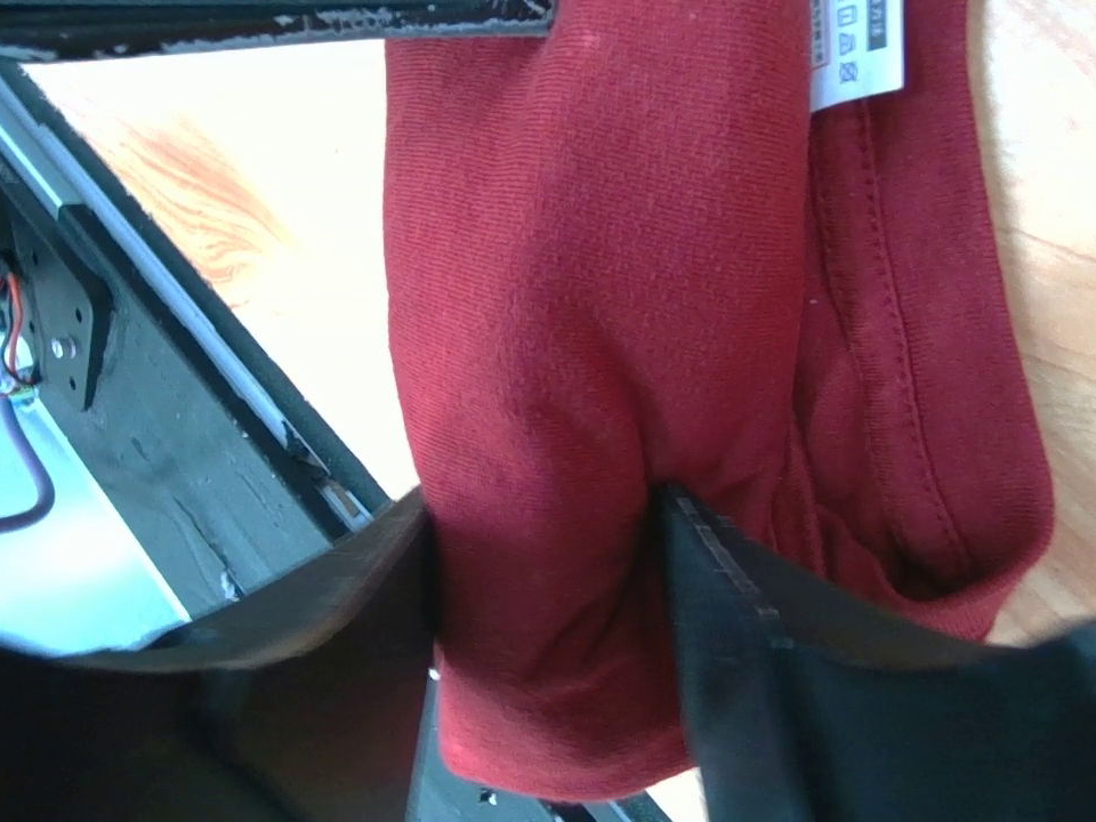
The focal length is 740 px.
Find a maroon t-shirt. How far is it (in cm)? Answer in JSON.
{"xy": [701, 312], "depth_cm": 11.3}
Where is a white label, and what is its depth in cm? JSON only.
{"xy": [873, 58], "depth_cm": 11.3}
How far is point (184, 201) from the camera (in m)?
0.258
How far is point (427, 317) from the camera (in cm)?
12.4
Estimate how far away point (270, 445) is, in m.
0.275
